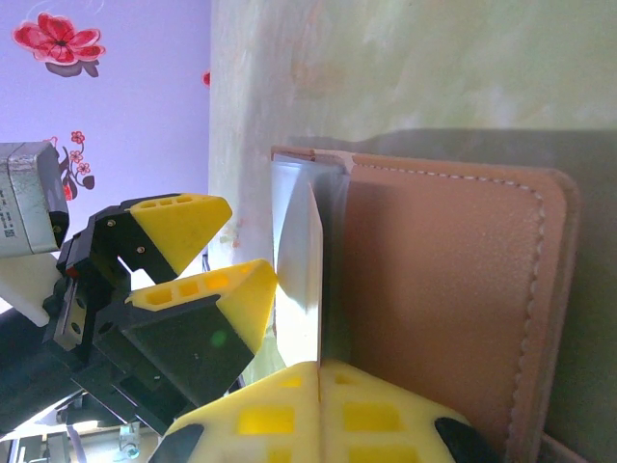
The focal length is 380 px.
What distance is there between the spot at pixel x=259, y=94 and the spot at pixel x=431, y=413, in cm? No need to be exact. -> ~23 cm
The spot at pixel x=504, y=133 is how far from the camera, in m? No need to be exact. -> ~0.07 m
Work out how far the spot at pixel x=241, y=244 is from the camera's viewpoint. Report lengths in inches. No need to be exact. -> ~13 in
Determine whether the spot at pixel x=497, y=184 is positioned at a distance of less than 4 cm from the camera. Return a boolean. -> False
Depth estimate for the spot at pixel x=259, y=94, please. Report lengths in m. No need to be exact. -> ~0.26 m
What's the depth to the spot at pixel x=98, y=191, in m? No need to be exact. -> ~0.64 m
